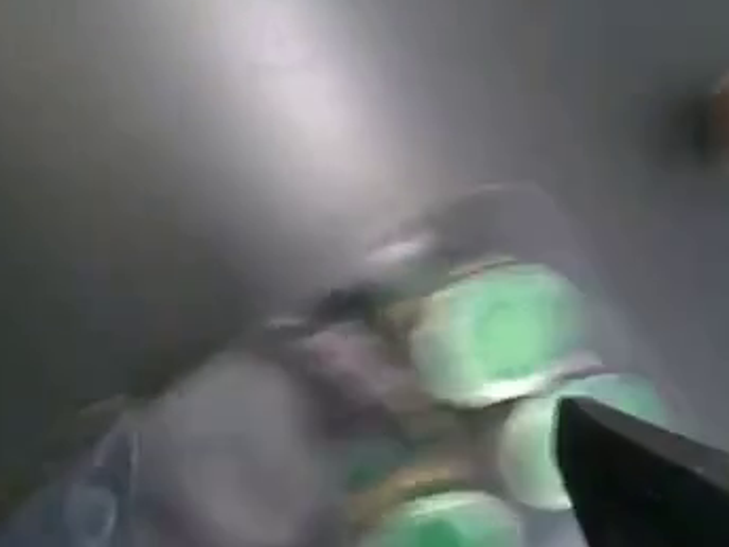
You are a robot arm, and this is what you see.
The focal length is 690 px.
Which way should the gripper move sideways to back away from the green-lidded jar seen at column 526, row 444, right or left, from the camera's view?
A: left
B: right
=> A
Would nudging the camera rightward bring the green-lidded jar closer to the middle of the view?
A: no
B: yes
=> B
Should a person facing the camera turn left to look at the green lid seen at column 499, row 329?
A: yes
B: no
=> A
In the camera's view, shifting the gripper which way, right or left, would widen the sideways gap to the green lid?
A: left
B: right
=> A
